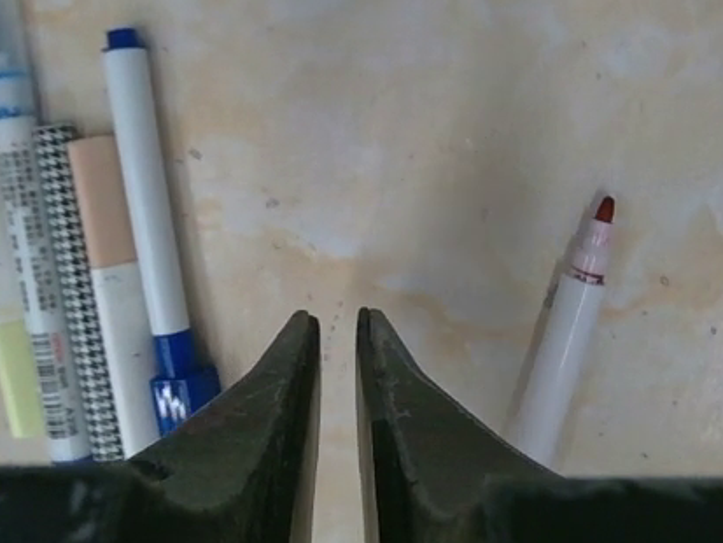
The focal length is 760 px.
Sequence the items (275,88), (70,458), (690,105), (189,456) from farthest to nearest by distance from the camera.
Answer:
1. (70,458)
2. (275,88)
3. (690,105)
4. (189,456)

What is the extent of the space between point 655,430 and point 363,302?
0.223ft

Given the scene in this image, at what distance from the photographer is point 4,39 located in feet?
0.588

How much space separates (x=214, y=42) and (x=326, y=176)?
4.0 centimetres

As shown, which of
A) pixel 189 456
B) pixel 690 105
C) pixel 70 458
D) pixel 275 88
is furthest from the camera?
pixel 70 458

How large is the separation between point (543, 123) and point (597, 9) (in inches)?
0.97

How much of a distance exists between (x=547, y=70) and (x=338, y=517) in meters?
0.114

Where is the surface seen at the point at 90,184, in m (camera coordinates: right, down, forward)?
(-0.064, -0.020, 0.176)

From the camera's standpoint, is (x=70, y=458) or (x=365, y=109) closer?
(x=365, y=109)

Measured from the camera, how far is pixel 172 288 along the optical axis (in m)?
0.179

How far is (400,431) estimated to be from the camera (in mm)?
90

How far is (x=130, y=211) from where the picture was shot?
17.7 centimetres

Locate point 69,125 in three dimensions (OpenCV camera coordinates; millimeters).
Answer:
(-71, -36, 181)

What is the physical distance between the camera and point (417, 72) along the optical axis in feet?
0.522

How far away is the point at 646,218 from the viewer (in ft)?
0.500

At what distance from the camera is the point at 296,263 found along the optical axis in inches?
6.92

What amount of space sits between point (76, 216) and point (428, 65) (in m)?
0.092

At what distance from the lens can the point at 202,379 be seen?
18.1cm

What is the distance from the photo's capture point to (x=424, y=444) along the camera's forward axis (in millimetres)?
86

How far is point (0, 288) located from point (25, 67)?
0.181ft

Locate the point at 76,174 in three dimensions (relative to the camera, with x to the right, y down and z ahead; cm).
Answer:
(-6.7, -2.3, 17.6)

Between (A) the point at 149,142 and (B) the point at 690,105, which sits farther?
(A) the point at 149,142

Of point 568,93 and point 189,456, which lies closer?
point 189,456
